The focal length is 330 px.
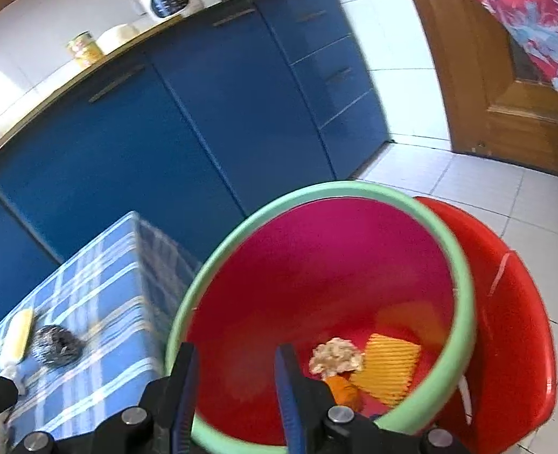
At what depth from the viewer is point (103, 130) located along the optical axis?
655mm

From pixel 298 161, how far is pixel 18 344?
0.917m

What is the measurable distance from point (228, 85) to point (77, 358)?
773 mm

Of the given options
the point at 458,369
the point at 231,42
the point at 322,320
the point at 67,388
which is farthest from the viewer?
the point at 231,42

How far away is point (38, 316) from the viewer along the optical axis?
357 millimetres

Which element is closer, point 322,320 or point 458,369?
point 458,369

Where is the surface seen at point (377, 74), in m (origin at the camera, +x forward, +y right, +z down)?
(1.175, 0.401, -0.609)

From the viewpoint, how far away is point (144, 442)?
6.3cm

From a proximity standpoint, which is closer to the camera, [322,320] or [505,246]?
[505,246]

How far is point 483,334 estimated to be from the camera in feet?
0.865

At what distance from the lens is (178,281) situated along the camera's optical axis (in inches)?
17.15

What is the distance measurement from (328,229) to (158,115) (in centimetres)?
59.2

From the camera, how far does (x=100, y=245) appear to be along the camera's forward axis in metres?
0.434

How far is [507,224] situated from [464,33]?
1.935ft

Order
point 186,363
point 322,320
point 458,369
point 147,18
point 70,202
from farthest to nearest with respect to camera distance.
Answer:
point 147,18, point 70,202, point 322,320, point 458,369, point 186,363

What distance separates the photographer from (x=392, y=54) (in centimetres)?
106.7

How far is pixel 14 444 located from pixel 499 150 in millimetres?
1400

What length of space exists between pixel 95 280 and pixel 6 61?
107.3 centimetres

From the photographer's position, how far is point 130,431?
62 mm

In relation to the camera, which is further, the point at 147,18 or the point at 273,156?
the point at 147,18

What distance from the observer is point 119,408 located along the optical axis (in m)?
0.192

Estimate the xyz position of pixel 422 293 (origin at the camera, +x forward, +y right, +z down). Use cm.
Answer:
(30.8, 14.7, 6.2)

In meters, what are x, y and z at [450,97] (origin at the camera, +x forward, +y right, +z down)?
(0.989, 0.608, -0.464)
